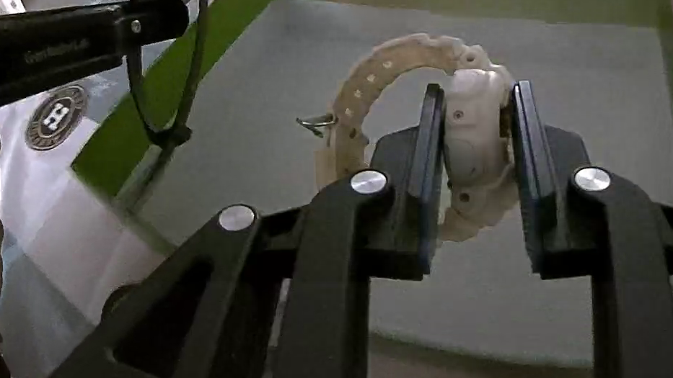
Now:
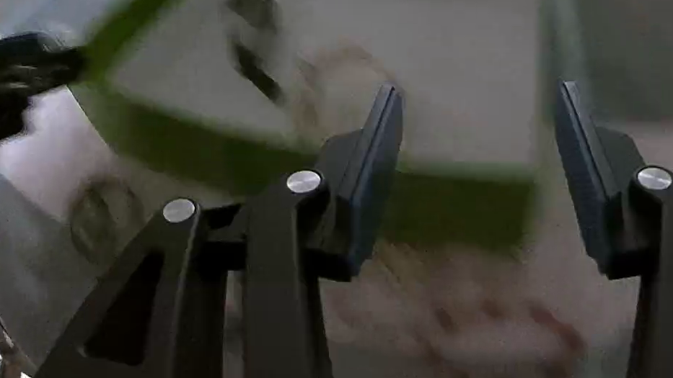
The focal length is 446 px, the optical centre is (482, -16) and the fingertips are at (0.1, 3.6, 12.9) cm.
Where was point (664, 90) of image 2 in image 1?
out of view
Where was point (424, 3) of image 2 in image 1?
[513, 54]
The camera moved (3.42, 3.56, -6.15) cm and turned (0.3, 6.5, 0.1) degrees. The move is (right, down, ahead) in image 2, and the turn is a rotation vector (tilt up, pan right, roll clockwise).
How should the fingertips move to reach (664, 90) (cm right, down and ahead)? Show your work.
Match in image 1: out of view, so can't triangulate
Depth ≈ 28.2 cm
Right of the camera ≈ 12.6 cm
Down from the camera ≈ 7.3 cm
Offset = (right, down, depth) - fingertips = (12.6, 7.3, 28.2) - (0.1, 3.6, 12.9) = (12.5, 3.7, 15.3) cm
Between the fingers? no
